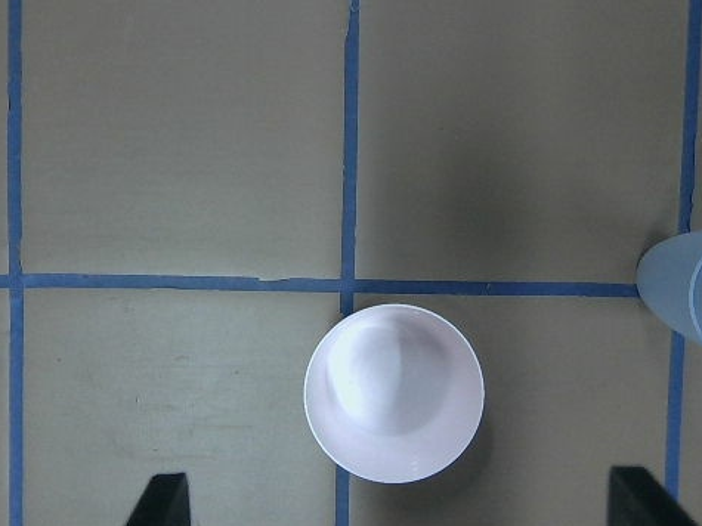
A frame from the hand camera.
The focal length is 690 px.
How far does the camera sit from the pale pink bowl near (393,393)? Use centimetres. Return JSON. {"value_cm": 48.9}
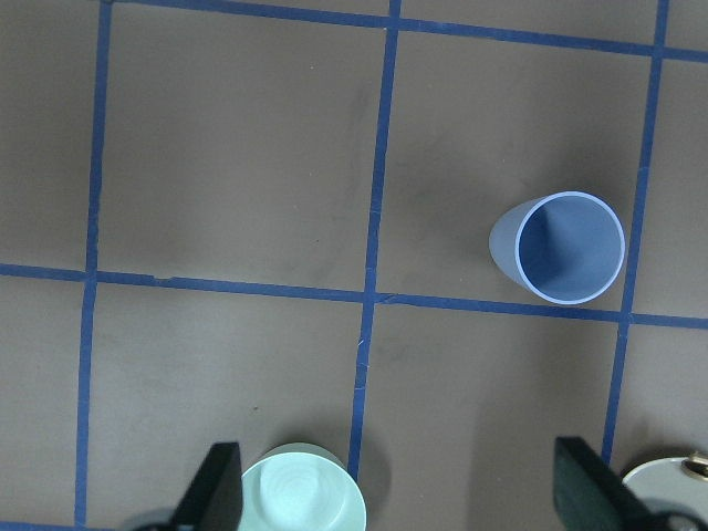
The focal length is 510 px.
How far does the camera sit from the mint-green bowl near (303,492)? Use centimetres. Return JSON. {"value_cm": 46.8}
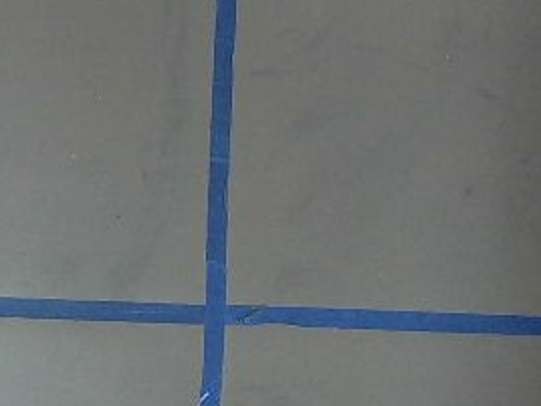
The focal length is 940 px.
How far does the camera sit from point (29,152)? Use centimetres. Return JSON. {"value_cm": 44.6}
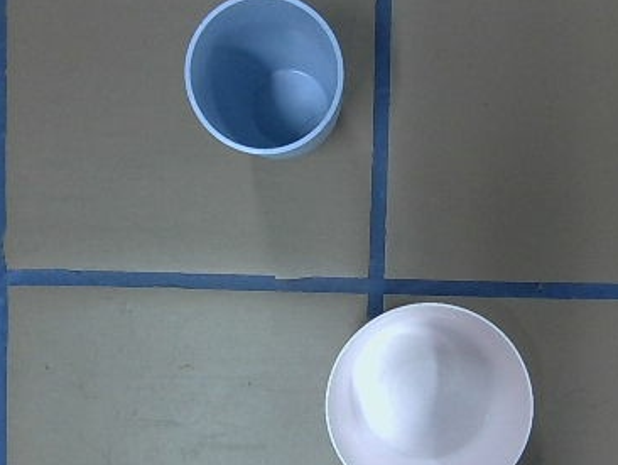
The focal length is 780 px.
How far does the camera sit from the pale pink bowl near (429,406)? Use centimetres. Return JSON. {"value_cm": 47.3}
